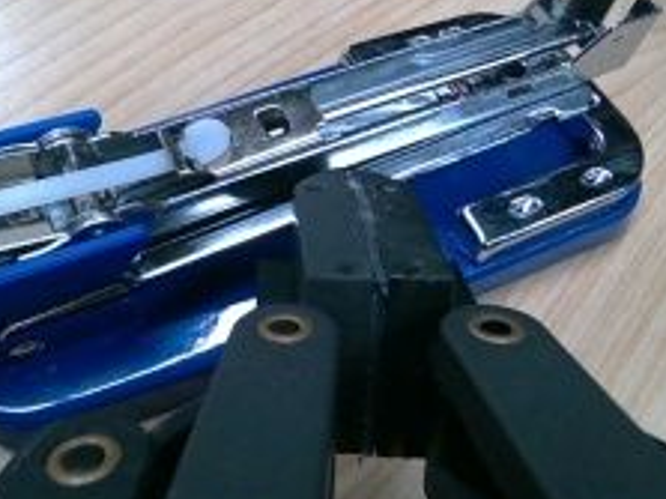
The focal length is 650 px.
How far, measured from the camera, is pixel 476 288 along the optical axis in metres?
0.12

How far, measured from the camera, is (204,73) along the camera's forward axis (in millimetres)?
147

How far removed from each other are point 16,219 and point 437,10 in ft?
0.42

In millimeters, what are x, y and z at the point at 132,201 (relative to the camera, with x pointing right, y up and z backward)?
(-29, 7, -91)

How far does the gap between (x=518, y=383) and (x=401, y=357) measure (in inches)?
0.68

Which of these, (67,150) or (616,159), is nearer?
(67,150)

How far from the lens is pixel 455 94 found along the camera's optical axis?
0.12 metres

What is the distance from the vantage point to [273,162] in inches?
3.88

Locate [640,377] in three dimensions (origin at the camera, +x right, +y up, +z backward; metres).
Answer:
(0.056, -0.023, -0.124)

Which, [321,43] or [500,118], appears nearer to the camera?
[500,118]

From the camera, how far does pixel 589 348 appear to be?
126mm

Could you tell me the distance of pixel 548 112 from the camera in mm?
126

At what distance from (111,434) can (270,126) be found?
5.6 centimetres

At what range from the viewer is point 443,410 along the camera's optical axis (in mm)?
76

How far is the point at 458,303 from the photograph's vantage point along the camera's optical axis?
81mm

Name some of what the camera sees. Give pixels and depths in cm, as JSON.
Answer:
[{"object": "opened blue stapler", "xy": [144, 231], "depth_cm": 8.8}]

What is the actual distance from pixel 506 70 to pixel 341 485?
8.0cm
